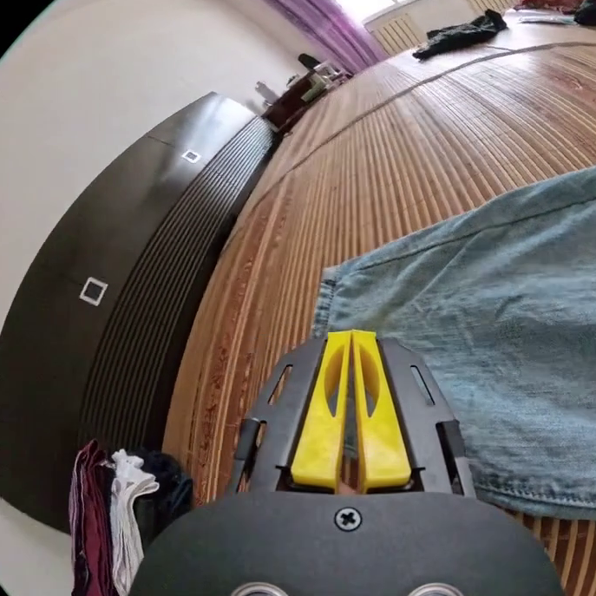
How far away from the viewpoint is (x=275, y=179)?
1062mm

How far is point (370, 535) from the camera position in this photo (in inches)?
1.37

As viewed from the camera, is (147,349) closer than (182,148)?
Yes

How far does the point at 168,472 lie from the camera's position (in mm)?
369

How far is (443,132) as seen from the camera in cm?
37.9

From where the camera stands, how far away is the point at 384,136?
52.8cm

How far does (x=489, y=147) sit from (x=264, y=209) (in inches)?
30.10

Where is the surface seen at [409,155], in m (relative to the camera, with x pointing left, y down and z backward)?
(-0.201, -0.288, -0.415)

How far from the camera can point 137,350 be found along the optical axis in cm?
85.1

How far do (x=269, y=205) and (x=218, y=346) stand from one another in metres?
0.535

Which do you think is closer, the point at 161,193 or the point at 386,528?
the point at 386,528

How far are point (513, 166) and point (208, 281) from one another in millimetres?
1170

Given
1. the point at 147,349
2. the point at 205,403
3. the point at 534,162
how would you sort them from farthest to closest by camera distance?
1. the point at 147,349
2. the point at 205,403
3. the point at 534,162

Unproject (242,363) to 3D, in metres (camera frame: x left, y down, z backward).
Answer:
(0.114, 0.128, -0.483)

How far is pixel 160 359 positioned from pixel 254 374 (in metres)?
0.665

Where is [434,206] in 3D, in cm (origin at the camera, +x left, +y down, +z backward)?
(-18.9, -14.0, -31.2)

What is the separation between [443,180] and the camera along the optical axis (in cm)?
32.1

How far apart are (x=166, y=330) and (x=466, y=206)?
41.52 inches

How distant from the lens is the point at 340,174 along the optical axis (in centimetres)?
57.6

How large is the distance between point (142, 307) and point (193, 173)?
0.824 m

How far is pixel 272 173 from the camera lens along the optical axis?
1199 millimetres

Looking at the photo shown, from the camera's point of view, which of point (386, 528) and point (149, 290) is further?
point (149, 290)

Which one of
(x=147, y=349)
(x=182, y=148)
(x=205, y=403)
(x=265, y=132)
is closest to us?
(x=205, y=403)
